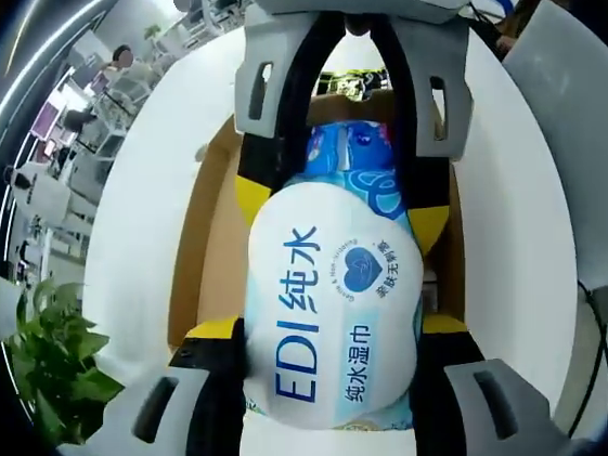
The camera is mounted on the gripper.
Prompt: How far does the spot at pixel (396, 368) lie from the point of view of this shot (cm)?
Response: About 6.9 centimetres.

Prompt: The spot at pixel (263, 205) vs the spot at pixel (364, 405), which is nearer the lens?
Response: The spot at pixel (364, 405).

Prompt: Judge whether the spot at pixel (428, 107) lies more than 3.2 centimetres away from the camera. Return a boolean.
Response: True

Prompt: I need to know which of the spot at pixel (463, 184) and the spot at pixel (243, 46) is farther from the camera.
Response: The spot at pixel (243, 46).

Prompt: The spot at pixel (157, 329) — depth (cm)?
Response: About 31.7 centimetres.

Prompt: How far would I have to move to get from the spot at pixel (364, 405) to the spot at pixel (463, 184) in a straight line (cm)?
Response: About 25.7 centimetres.

